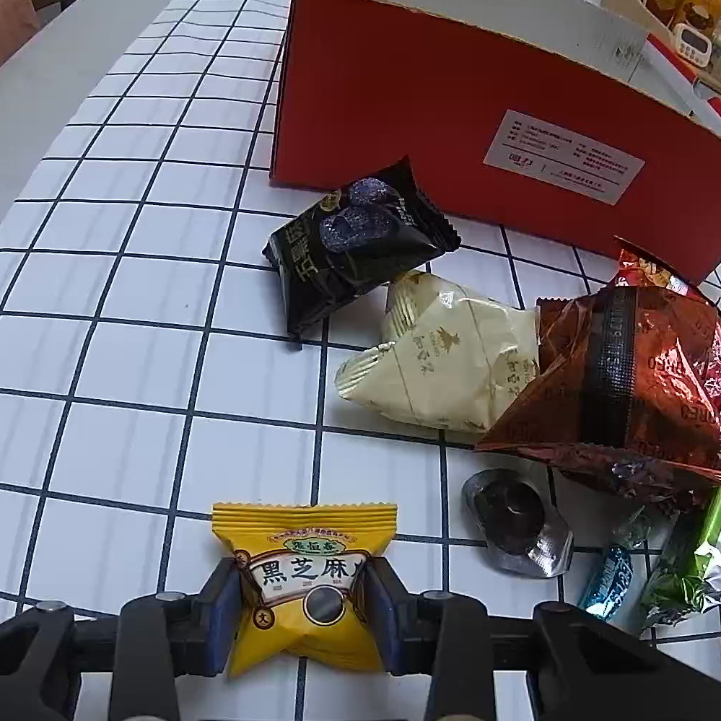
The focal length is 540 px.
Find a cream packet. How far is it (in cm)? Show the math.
Location: (445, 364)
Endpoints: (417, 425), (466, 288)
Apparent span = √((466 - 417)² + (425 - 288)²) = 145 px
Physical span ≈ 5.2 cm
Distance from the camera = focal length × physical span / apparent span = 540 × 5.2 / 145 = 19.4 cm
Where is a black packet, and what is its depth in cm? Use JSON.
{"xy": [351, 235], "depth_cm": 18.7}
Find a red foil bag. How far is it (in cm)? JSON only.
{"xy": [627, 387], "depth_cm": 13.8}
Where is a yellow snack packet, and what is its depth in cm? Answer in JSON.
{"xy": [301, 538], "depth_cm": 15.3}
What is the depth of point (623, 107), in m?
0.179
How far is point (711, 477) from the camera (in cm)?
12.3
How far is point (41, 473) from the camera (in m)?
0.179
